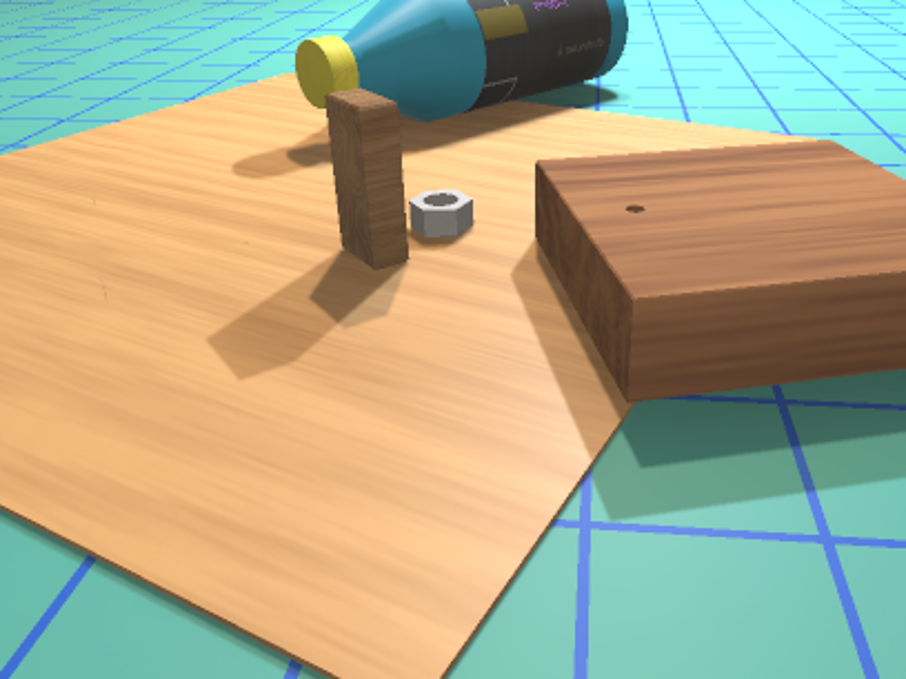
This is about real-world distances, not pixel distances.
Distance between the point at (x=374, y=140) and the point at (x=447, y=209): 0.044 meters
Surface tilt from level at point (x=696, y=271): 0°
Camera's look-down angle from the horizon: 30°
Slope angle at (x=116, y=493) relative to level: 0°
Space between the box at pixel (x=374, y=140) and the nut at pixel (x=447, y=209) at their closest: 0.014 meters
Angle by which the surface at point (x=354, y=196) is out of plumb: 0°
